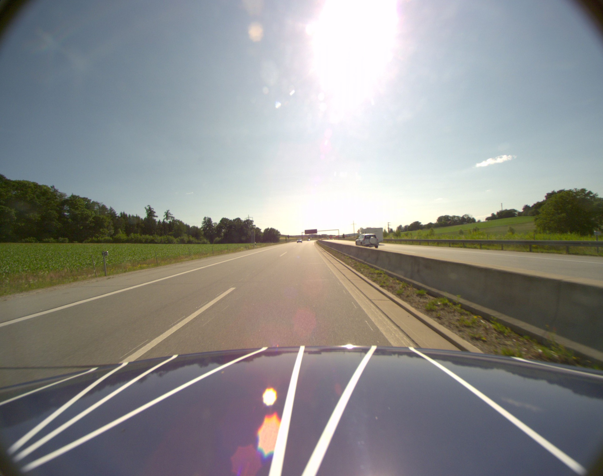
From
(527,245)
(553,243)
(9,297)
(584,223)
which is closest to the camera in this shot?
(9,297)

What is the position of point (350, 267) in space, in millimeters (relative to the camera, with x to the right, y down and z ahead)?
(2493, 1421, 10939)

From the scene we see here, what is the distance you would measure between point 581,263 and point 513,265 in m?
3.14

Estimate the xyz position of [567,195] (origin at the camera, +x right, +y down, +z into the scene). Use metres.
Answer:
(89.53, -15.21, 71.69)

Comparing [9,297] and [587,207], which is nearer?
[9,297]

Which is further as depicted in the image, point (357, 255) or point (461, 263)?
point (357, 255)

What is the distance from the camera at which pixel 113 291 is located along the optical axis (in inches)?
292

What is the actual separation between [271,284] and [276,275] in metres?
1.94

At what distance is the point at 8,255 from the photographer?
116ft

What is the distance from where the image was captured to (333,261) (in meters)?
14.4

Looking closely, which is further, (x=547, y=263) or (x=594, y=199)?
(x=594, y=199)

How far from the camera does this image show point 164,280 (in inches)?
367

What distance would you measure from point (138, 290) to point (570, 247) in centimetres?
2157

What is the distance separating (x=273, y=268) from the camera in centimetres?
1190

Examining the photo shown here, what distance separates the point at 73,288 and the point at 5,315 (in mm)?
3281

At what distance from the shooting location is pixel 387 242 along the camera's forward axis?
1867cm

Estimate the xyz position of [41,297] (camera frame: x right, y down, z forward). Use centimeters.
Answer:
(-853, 187, 693)

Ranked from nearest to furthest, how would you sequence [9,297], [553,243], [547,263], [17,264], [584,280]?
[584,280] → [9,297] → [547,263] → [553,243] → [17,264]

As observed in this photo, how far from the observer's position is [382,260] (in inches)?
342

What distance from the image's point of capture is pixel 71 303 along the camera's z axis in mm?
6018

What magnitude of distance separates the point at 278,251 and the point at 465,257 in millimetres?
19484

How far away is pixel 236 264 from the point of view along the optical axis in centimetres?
1425

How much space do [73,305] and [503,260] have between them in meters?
17.6
